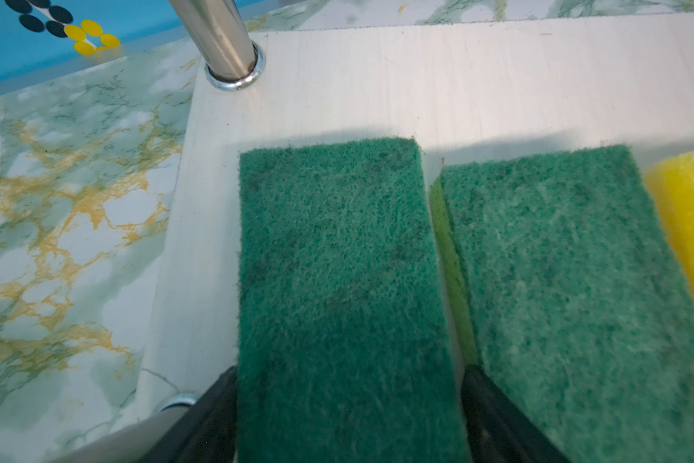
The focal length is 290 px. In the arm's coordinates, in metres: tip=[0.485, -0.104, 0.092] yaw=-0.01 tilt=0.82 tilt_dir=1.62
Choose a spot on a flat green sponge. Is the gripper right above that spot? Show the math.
Flat green sponge: pixel (335, 253)
Spot straight below the gripper: (348, 381)
Offset right in the image ≈ -0.003 m
Offset up in the image ≈ 0.038 m
Image right, in the arm's axes = (cos(yaw), sin(yaw)) = (cos(-0.01), sin(-0.01)) = (1.000, -0.010)
Image up, in the arm's axes = (-sin(yaw), cos(yaw)) = (0.010, 1.000)
Move = offset right * image right + offset up * image up = -0.003 * (1.000, -0.010) + 0.038 * (0.010, 1.000) = (-0.003, 0.038) m
Target = tip + move = (0.485, -0.104) + (-0.003, 0.038) = (0.482, -0.066) m
Length of the move = sqrt((-0.003)^2 + 0.038^2) = 0.038 m
Lined up (within 0.02 m)? 0.038 >= 0.02, so no
